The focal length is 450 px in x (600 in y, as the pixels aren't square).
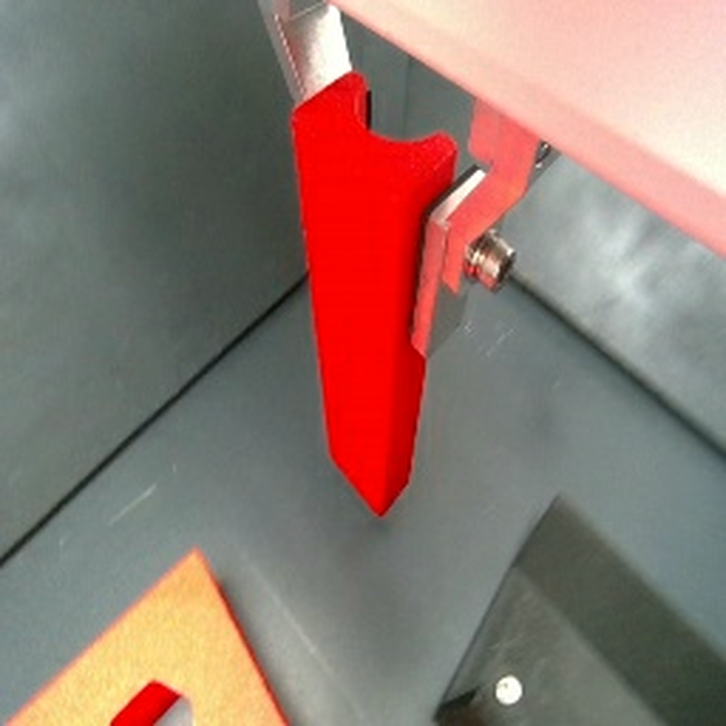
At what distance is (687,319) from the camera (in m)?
0.30

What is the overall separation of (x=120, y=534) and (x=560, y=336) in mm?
317

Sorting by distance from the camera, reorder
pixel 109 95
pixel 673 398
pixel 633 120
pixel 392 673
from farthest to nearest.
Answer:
pixel 673 398
pixel 109 95
pixel 392 673
pixel 633 120

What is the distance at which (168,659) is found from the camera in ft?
0.61

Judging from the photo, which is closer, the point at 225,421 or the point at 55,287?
the point at 55,287

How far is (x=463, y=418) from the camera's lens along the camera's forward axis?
302 mm

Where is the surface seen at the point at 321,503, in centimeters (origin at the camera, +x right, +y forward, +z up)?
(-2.0, 27.1, -6.3)

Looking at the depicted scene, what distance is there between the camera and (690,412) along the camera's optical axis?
0.984 feet

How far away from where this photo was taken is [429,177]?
0.367 ft

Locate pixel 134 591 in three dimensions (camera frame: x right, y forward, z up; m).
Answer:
(-0.122, 0.243, -0.093)

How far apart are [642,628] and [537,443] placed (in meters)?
0.10

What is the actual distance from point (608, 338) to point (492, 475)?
0.12 m

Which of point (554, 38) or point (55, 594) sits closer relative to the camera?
point (554, 38)

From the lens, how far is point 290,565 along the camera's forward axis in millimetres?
254

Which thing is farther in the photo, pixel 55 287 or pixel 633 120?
pixel 55 287

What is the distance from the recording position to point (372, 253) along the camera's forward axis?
0.14 m

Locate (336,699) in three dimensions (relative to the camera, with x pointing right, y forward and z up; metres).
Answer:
(-0.010, 0.227, -0.129)

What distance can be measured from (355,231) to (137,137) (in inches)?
7.75

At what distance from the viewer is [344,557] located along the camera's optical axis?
25.8 cm

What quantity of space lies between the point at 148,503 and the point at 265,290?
13.0 centimetres

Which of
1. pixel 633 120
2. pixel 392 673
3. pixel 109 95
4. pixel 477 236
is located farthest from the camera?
pixel 109 95

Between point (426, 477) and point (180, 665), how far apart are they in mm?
159

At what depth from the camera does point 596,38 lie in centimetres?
6.8
